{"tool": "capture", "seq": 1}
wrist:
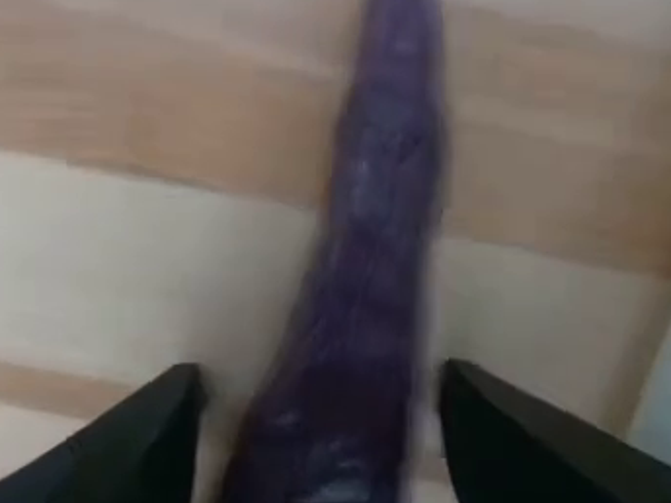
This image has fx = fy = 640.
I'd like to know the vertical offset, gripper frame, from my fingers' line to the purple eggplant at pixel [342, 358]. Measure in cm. 1.3 centimetres up
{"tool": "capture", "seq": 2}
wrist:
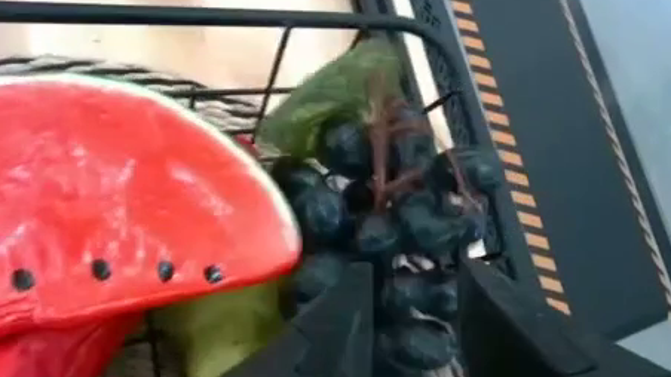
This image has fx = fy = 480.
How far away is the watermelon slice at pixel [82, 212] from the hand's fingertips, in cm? about 8.0 centimetres
